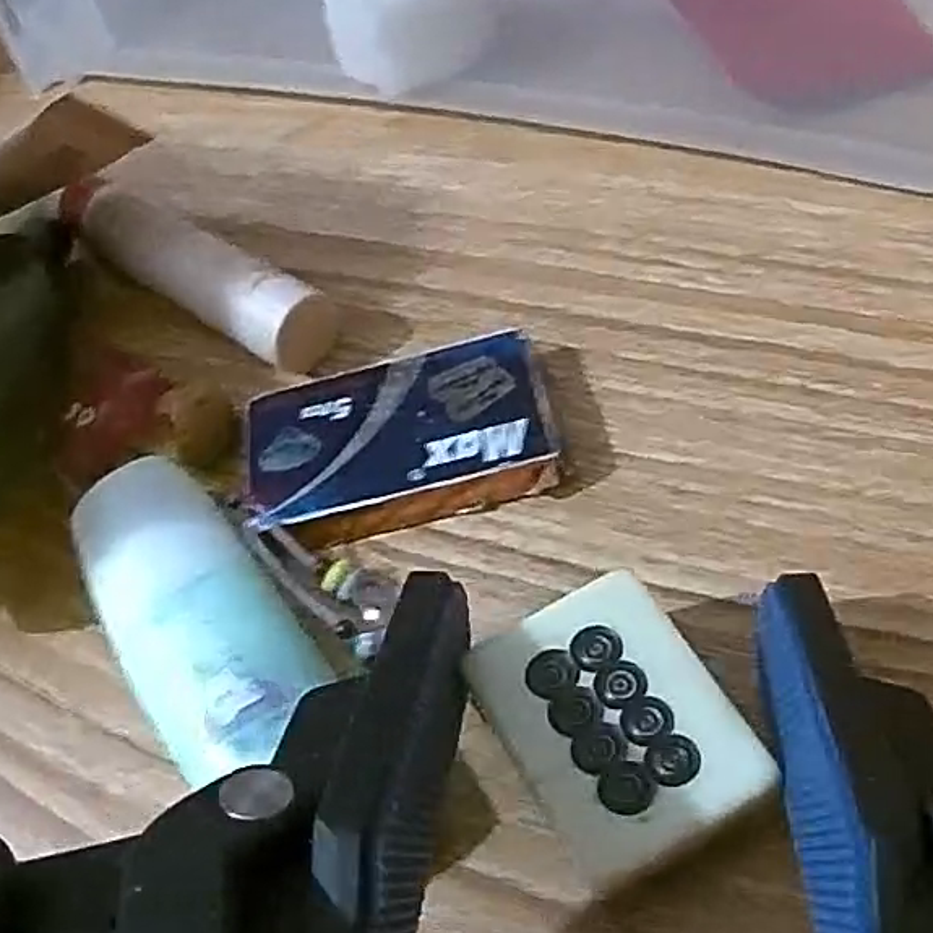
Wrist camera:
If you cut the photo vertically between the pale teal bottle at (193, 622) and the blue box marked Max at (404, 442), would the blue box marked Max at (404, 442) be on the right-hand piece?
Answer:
Yes.
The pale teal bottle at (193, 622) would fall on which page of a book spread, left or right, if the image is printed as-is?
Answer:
Left.
